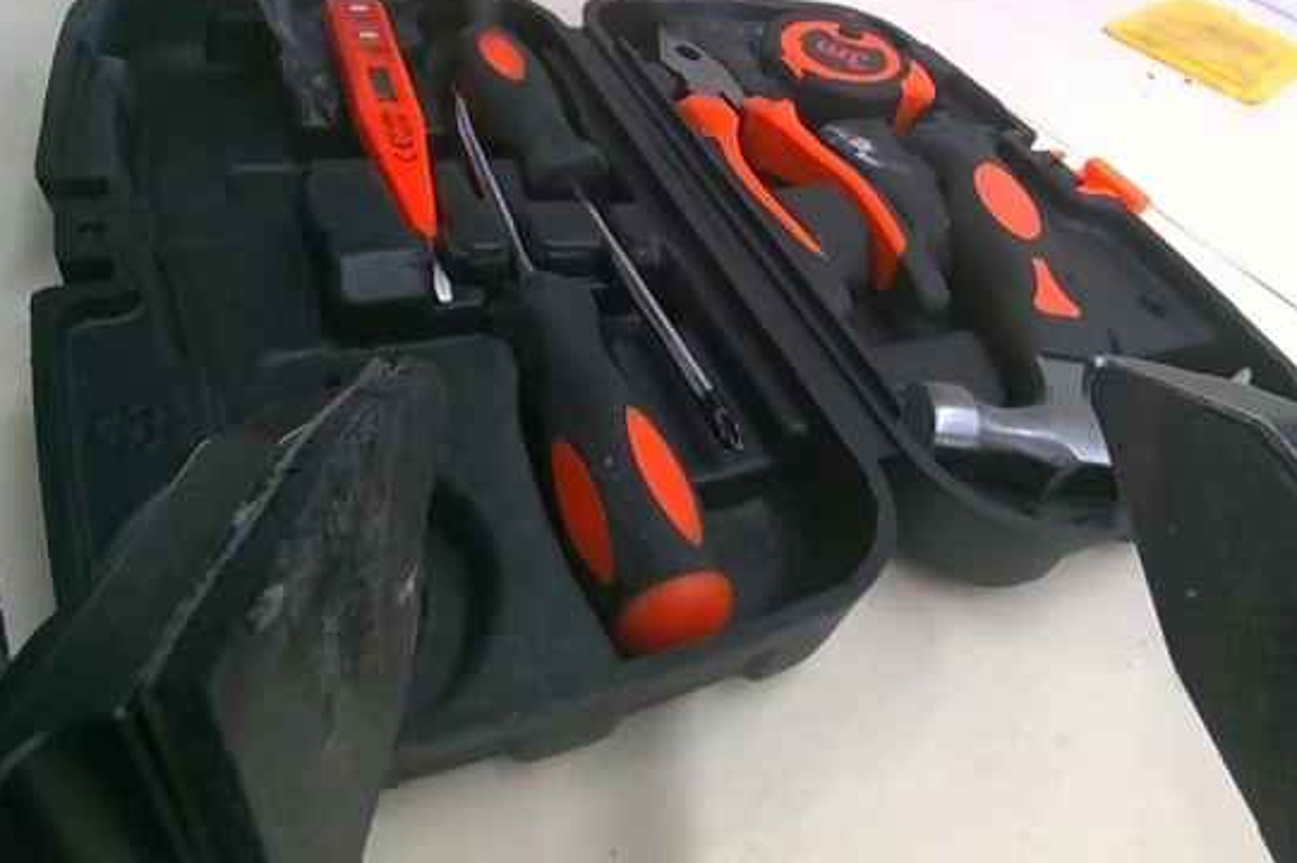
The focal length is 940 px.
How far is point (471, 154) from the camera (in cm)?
25.7
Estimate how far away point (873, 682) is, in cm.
18.5
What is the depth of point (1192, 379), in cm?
8.8
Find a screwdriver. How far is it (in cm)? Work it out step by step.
Location: (377, 85)
Edges: (369, 156), (428, 136)
Apparent size = √((428 - 369)² + (156 - 136)²) = 62 px
Real size ≈ 1.7 cm
Depth = focal length · real size / apparent size = 940 · 1.7 / 62 = 25.8 cm
